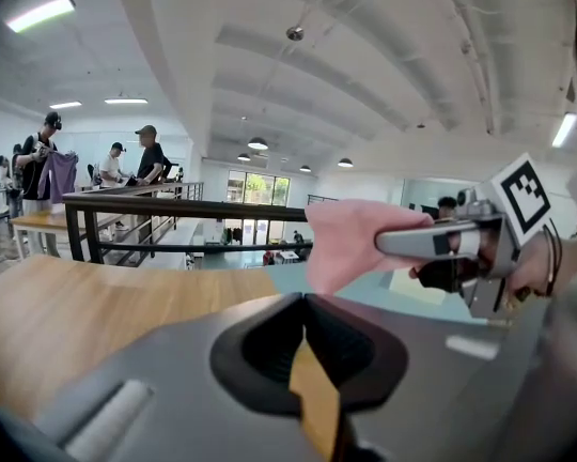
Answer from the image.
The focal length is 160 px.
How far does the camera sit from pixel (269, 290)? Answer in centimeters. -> Approx. 60.3 cm.
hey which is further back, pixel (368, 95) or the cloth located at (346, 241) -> Pixel (368, 95).
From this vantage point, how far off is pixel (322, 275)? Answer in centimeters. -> Approx. 20.3 cm.
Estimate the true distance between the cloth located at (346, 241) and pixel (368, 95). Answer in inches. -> Approx. 186.3 in.
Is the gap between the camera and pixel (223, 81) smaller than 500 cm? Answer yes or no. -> Yes.
